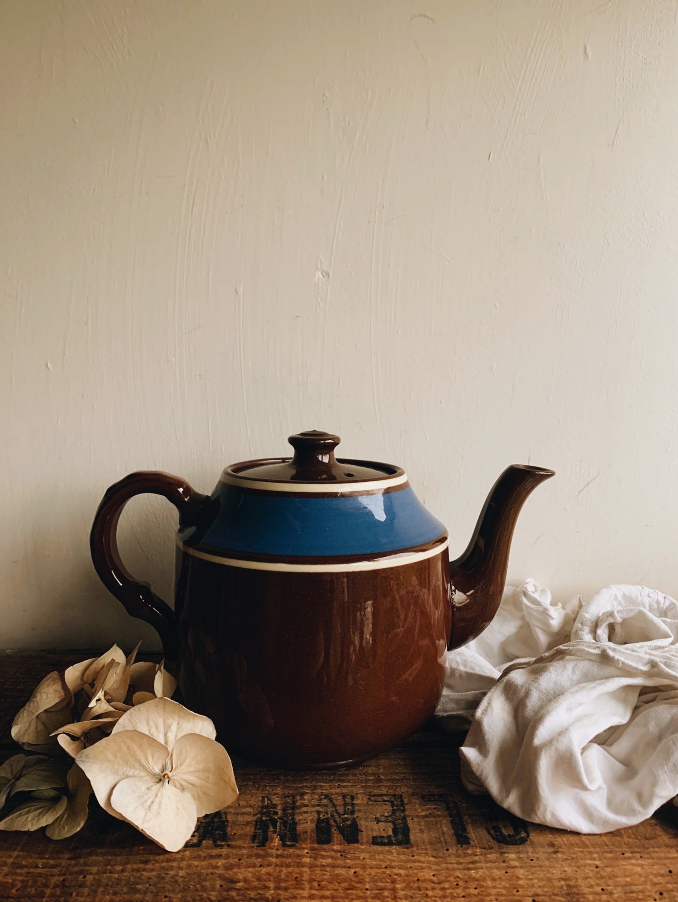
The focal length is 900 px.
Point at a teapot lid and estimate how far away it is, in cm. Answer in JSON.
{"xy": [314, 469], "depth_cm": 47.0}
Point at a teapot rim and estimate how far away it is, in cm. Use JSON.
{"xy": [315, 485], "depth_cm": 44.6}
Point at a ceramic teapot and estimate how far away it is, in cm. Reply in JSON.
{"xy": [314, 600], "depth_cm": 42.9}
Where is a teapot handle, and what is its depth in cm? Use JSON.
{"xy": [111, 557], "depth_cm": 49.2}
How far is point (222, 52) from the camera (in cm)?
54.0
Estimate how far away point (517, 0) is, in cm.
54.2
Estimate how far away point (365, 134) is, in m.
0.551
